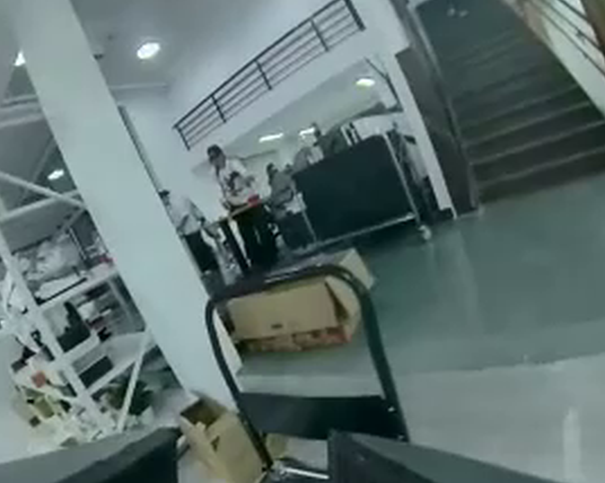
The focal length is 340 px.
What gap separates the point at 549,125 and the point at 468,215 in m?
1.103

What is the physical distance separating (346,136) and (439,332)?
2.132 m

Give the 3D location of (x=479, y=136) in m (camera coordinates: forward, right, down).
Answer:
(2.943, 1.612, -0.953)

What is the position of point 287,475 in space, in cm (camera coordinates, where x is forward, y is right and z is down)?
(98.0, -3.0, 76.7)

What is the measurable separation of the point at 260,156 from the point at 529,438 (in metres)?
8.728

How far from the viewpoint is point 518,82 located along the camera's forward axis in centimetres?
300.9

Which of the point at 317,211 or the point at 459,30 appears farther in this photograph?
the point at 459,30

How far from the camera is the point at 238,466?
3.875ft

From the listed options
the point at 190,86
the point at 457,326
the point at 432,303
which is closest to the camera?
the point at 457,326

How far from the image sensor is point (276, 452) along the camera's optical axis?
1306mm

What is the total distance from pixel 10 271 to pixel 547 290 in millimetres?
2124

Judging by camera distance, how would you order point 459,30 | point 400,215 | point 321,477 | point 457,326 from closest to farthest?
point 321,477 < point 457,326 < point 400,215 < point 459,30

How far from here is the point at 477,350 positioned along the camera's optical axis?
107.8 cm

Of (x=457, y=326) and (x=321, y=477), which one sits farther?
(x=457, y=326)

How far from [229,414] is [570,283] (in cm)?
144.1

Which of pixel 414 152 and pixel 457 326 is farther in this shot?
pixel 414 152

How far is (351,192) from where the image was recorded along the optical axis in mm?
2543

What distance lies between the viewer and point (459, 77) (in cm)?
362.4

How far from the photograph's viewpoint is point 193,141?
836.3 centimetres

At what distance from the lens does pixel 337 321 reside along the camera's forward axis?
56.84 inches

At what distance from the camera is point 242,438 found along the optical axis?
1.220 m

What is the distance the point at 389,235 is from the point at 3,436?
460.9 cm

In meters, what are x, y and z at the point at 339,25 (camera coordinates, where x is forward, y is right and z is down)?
(6.251, 0.821, -4.252)
